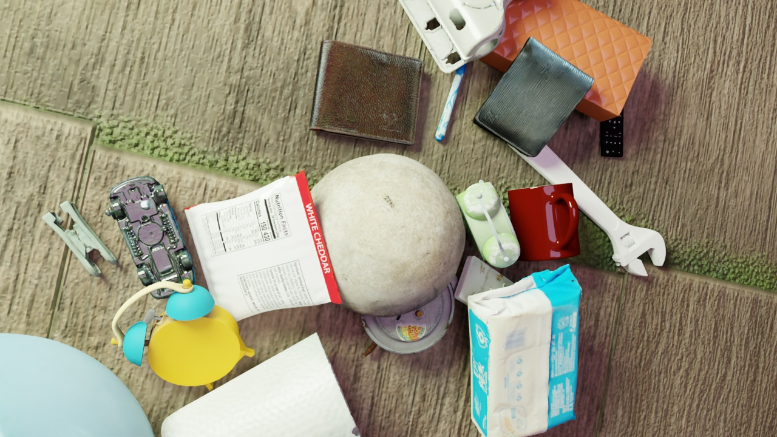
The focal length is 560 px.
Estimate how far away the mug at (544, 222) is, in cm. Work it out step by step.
Opposite edges: (544, 185), (544, 260)
Actual size ~ 8.5 cm
Apparent size = 260 - 185 = 75 px
Depth = focal length * actual size / apparent size = 560 * 8.5 / 75 = 63.5 cm
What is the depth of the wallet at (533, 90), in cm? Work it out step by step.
Opposite edges: (563, 58), (504, 141)
Actual size ~ 11.5 cm
Apparent size = sqrt((563 - 504)**2 + (141 - 58)**2) = 102 px
Depth = focal length * actual size / apparent size = 560 * 11.5 / 102 = 63.1 cm
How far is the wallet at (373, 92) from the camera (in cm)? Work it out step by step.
Opposite edges: (315, 84), (419, 99)
Actual size ~ 11.6 cm
Apparent size = sqrt((419 - 315)**2 + (99 - 84)**2) = 105 px
Depth = focal length * actual size / apparent size = 560 * 11.6 / 105 = 61.9 cm
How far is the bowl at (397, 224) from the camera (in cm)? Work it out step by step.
Opposite edges: (371, 154), (416, 309)
Actual size ~ 16.2 cm
Apparent size = sqrt((416 - 371)**2 + (309 - 154)**2) = 161 px
Depth = focal length * actual size / apparent size = 560 * 16.2 / 161 = 56.3 cm
